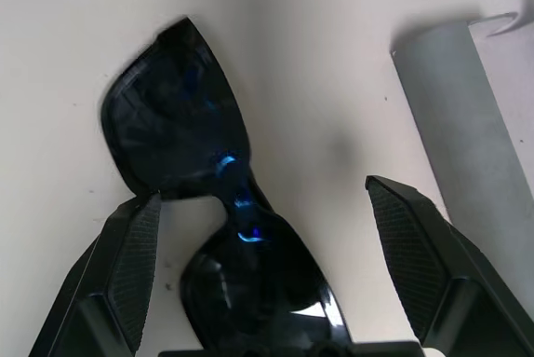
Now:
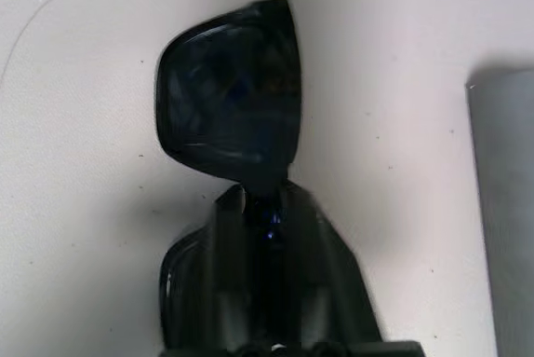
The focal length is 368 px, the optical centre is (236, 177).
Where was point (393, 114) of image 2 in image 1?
[326, 93]
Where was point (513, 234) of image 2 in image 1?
[461, 181]
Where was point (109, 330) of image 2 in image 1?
hidden
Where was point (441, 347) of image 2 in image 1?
hidden
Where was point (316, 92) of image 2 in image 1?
[247, 90]
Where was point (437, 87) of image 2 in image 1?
[363, 59]
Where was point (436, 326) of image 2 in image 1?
hidden
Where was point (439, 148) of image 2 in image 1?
[378, 116]
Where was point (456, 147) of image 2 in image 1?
[394, 112]
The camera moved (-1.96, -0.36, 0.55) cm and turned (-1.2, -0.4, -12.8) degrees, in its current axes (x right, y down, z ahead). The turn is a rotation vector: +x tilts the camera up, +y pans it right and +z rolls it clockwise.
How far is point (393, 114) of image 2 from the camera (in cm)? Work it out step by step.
Match in image 1: (326, 93)
Lens distortion: small
Corrected for the turn = (326, 93) rotated by (1.2, 0.4, 12.8) degrees = (346, 107)
Disparity in x = 346 − 393 = -47 px
Pixels from centre = 346 − 236 = 110 px
Depth = (focal length × move right − pixels from centre × move ahead) ÷ disparity = (368 × (-1.96) − 110 × 0.55) ÷ (-47) = (-721.28 − 60.5) ÷ (-47) = -781.78 ÷ (-47) = 16.6 cm
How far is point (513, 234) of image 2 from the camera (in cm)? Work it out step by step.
Match in image 1: (461, 181)
Lens distortion: small
Corrected for the turn = (461, 181) rotated by (1.2, 0.4, 12.8) degrees = (459, 224)
Disparity in x = 459 − 513 = -54 px
Pixels from centre = 459 − 236 = 223 px
Depth = (focal length × move right − pixels from centre × move ahead) ÷ disparity = (368 × (-1.96) − 223 × 0.55) ÷ (-54) = (-721.28 − 122.65) ÷ (-54) = -843.93 ÷ (-54) = 15.6 cm
